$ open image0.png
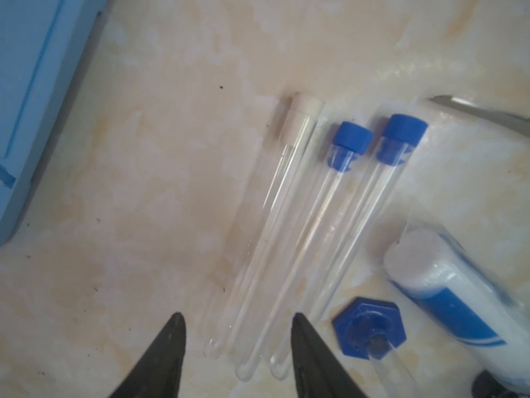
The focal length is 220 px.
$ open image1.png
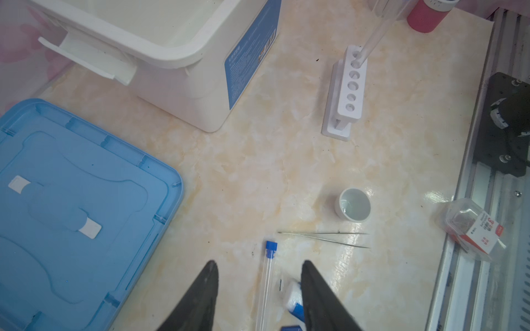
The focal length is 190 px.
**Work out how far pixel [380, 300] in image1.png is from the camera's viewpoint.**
249 mm

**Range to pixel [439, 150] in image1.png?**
319 mm

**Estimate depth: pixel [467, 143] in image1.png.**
327 mm

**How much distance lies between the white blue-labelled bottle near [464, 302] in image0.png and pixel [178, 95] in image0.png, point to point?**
165 mm

